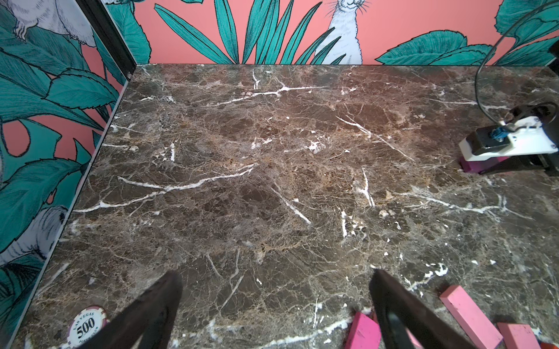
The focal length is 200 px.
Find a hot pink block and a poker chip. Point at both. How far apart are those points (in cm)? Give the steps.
Hot pink block: at (480, 330), depth ≈ 24.2 cm
Poker chip: at (90, 320), depth ≈ 23.7 cm
Difference across the image ≈ 47.7 cm
Depth difference = 24.2 − 23.7 = 0.5 cm
Total distance = √(difference across the image² + depth difference²) = √(47.7² + 0.5²) = 47.7 cm
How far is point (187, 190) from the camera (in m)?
0.325
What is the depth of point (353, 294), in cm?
26.4
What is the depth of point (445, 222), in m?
0.320
